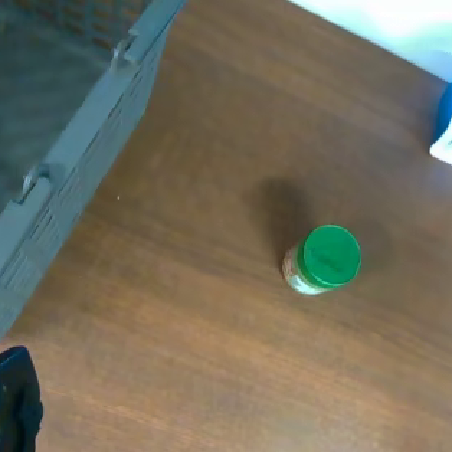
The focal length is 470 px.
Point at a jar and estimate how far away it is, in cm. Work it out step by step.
Position in the image: (321, 262)
Opposite edges: (309, 235), (334, 286)
Size in the image = √((334 - 309)² + (286 - 235)²) = 57 px
Physical size ≈ 6.0 cm
Depth = focal length · physical size / size in the image = 470 · 6.0 / 57 = 49.5 cm
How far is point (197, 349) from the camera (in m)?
0.520
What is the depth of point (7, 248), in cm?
24.4
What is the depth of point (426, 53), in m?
0.716
